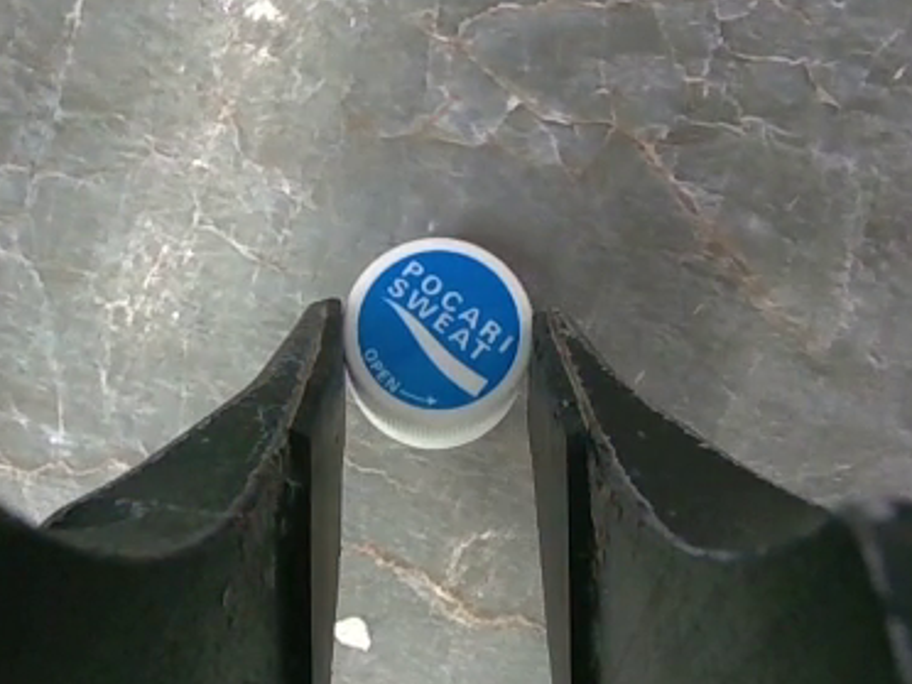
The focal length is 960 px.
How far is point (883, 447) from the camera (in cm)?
15.8
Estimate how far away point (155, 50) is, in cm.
16.5
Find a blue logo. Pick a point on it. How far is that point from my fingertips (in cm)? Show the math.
Where the fingertips would meet: at (440, 330), depth ≈ 14.9 cm
Blue logo: at (440, 329), depth ≈ 14.4 cm
Ahead = object depth − fingertip depth = 14.4 − 14.9 = -0.5 cm
Right of the fingertips ≈ 0.0 cm
Down from the fingertips ≈ -0.1 cm
Total distance = √(ahead² + right² + down²) = √((-0.5)² + 0.0² + (-0.1)²) = 0.5 cm
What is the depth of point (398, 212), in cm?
16.3
